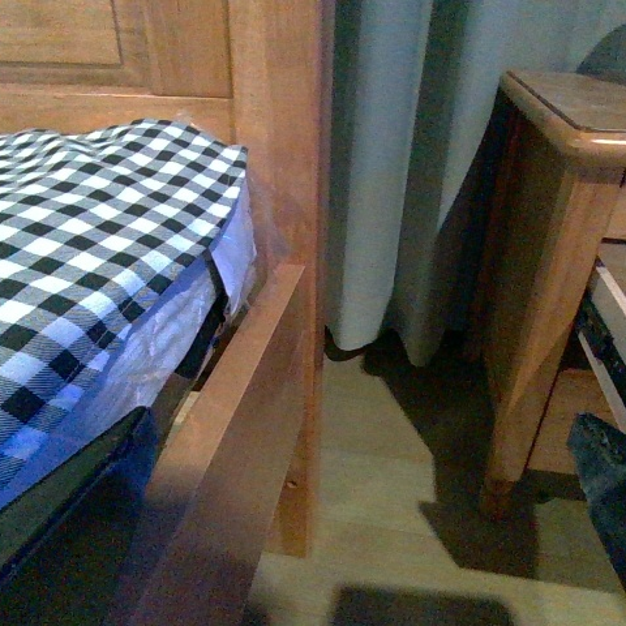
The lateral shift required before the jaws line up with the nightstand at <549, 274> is 20.6 centimetres to the right.
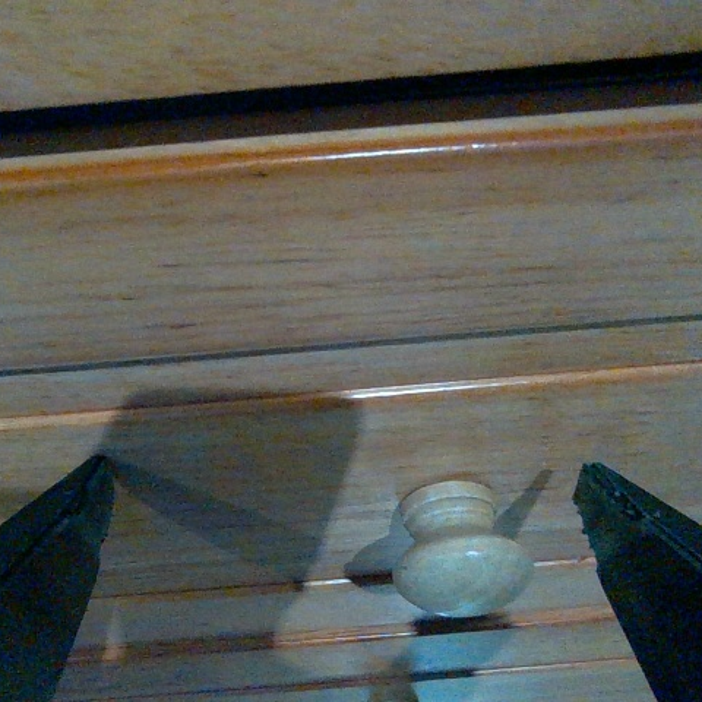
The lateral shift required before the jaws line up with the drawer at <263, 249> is 1.2 centimetres to the left.
